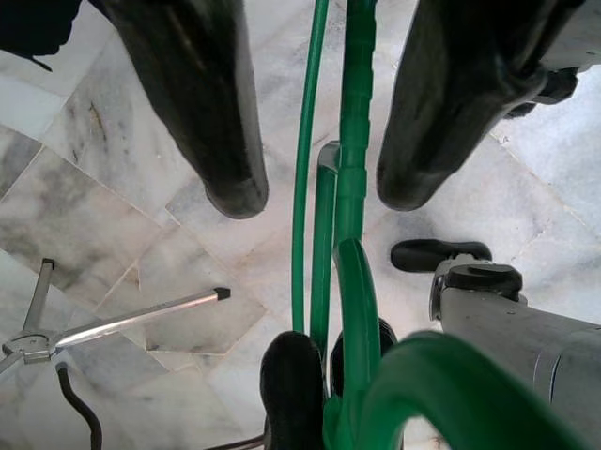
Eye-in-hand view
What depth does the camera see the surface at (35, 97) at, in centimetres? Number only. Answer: 80.1
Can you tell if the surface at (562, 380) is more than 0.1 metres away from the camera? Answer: yes
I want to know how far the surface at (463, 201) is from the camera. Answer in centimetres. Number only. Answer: 71.1
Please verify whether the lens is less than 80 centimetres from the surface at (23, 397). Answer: no
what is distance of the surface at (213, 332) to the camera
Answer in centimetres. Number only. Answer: 86.9
